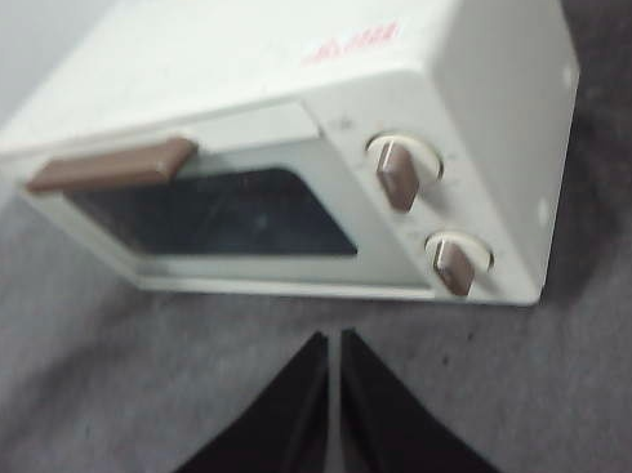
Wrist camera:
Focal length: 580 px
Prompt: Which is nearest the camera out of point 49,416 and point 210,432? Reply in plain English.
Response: Point 210,432 is in front.

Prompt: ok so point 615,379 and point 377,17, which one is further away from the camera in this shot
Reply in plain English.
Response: My answer is point 615,379.

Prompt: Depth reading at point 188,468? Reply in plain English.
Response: Close to 0.076 metres.

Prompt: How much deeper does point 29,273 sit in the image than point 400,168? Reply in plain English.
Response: Around 0.483 metres, I think.

